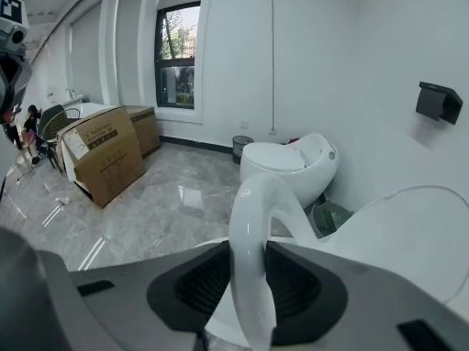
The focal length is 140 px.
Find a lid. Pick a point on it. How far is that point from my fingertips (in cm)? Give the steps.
Where the fingertips would meet: pixel (240, 242), depth ≈ 10.7 cm
Lid: pixel (276, 158), depth ≈ 91.8 cm
Ahead = object depth - fingertip depth = 91.8 - 10.7 = 81.1 cm
Right of the fingertips ≈ 19.2 cm
Down from the fingertips ≈ -18.1 cm
Straight-line distance = sqrt(ahead^2 + right^2 + down^2) = sqrt(81.1^2 + 19.2^2 + (-18.1)^2) = 85.3 cm
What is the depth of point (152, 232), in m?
0.806
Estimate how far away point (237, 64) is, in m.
1.188
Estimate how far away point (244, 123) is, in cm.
155.5
